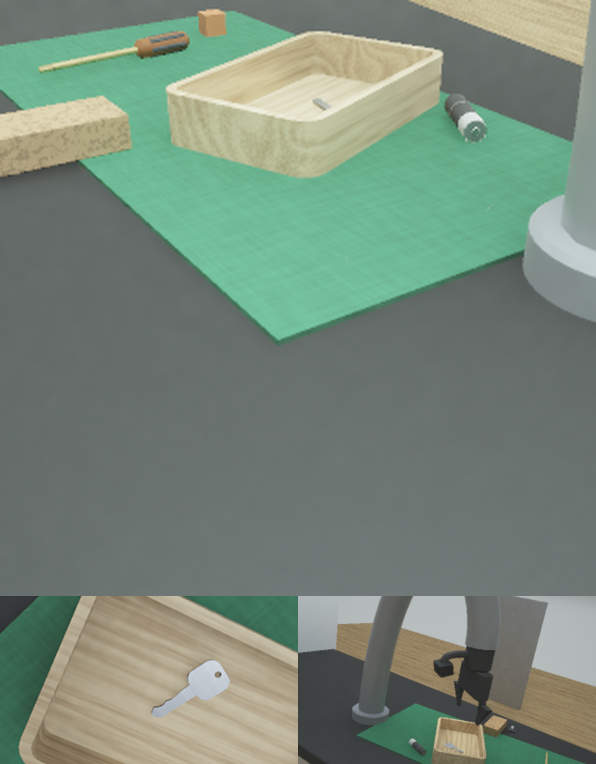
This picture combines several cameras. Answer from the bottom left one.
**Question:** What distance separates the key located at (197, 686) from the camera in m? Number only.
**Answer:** 0.196

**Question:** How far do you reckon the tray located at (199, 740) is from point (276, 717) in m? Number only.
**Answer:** 0.046

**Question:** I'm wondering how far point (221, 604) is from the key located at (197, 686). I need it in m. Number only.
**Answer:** 0.047

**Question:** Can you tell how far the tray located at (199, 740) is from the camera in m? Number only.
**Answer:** 0.210

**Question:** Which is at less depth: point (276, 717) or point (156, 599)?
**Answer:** point (156, 599)

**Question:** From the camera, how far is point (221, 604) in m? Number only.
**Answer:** 0.188

